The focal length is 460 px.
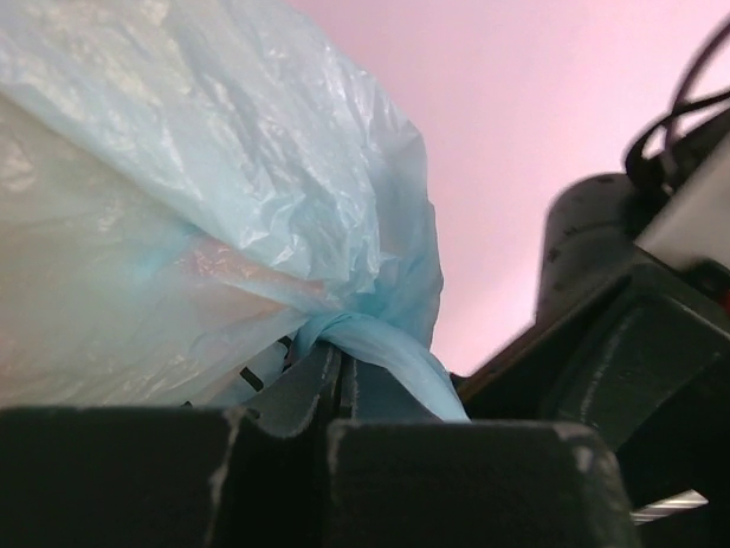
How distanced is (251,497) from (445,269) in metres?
0.795

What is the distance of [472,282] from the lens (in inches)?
32.42

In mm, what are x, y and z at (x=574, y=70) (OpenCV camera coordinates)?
(328, -319, 718)

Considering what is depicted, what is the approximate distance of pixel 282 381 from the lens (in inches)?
3.71

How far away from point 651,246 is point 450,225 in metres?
0.666

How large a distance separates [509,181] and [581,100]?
6.49 inches

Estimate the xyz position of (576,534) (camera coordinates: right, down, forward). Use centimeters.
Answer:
(1.3, 1.6, 2.9)

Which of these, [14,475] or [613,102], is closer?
[14,475]

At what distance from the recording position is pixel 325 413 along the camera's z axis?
0.078 metres

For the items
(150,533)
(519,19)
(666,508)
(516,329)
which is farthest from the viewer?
(516,329)

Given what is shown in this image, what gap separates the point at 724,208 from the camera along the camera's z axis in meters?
0.130

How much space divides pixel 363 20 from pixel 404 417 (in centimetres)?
78.2

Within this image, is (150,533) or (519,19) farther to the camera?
(519,19)

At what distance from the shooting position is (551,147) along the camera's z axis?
75.0 cm

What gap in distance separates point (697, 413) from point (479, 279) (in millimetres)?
758

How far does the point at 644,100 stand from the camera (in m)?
0.715

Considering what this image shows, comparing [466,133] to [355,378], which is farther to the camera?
[466,133]

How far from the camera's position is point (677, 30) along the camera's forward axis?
0.672 meters

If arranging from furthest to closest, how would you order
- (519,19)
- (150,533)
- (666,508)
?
(519,19)
(666,508)
(150,533)

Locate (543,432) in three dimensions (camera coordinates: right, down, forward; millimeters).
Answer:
(13, 11, 33)

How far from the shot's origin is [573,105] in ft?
2.397

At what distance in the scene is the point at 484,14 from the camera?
71.2cm
